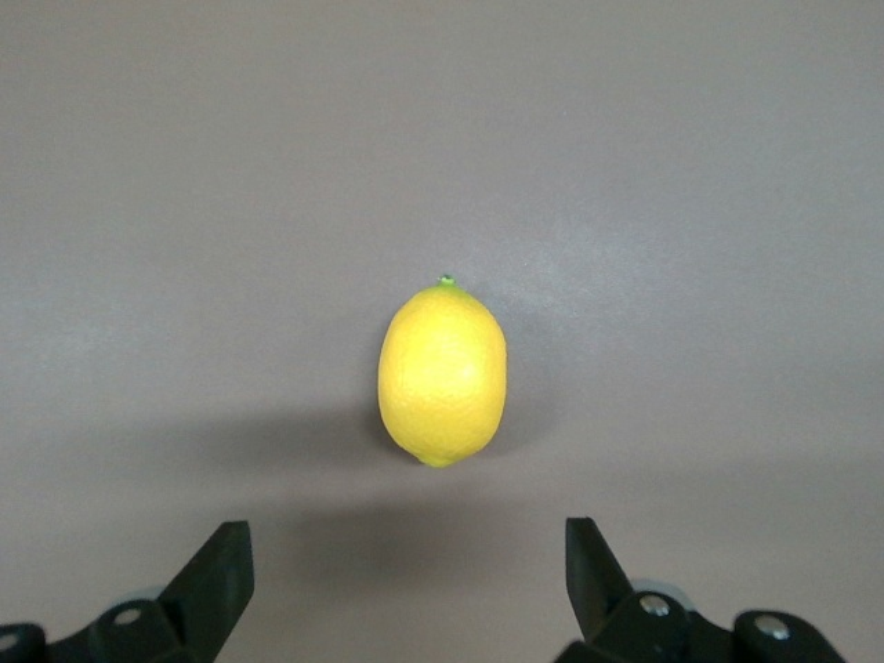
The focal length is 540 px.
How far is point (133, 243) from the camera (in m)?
0.30
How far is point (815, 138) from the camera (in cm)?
29.5
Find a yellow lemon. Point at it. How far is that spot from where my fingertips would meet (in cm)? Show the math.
Where the fingertips would meet: at (409, 528), depth ≈ 16.4 cm
Yellow lemon: at (444, 352), depth ≈ 23.8 cm
Forward = object depth - fingertip depth = 23.8 - 16.4 = 7.4 cm
Right of the fingertips ≈ 1.0 cm
Down from the fingertips ≈ -5.1 cm
Straight-line distance = √(forward² + right² + down²) = √(7.4² + 1.0² + (-5.1)²) = 9.0 cm
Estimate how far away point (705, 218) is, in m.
0.29
